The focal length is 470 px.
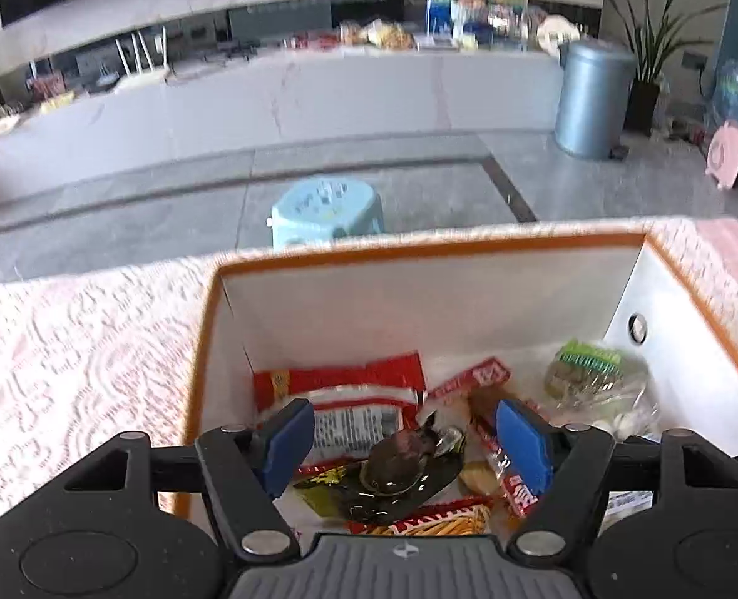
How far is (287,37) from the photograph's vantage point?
156.8 cm

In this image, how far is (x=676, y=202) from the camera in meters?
1.263

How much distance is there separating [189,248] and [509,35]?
4.312ft

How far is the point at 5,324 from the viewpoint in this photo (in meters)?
0.402

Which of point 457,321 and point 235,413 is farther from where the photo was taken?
point 457,321

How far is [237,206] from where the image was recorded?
1324 mm

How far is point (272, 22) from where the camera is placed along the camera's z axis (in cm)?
150.9

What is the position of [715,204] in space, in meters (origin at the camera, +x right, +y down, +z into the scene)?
(1.182, -0.330, 1.254)

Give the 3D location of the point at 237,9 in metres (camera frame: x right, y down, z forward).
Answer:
(-0.510, -1.070, 1.441)

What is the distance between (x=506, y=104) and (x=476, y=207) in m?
0.552

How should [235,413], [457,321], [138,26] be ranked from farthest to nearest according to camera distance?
[138,26] > [457,321] > [235,413]

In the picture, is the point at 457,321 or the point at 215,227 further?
the point at 215,227

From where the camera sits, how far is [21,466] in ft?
0.937

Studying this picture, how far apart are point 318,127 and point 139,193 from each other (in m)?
0.662

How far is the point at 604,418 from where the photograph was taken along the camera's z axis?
255mm

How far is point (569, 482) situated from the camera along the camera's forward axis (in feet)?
0.235

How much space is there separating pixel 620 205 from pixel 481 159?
0.478 meters

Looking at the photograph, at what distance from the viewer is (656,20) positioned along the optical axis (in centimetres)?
145.9

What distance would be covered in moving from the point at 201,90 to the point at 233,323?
4.533 ft

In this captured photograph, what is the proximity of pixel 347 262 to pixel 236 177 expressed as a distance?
1294mm

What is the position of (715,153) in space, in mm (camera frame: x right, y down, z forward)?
(1309, -565, 1352)

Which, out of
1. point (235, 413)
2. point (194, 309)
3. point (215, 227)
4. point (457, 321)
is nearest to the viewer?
point (235, 413)
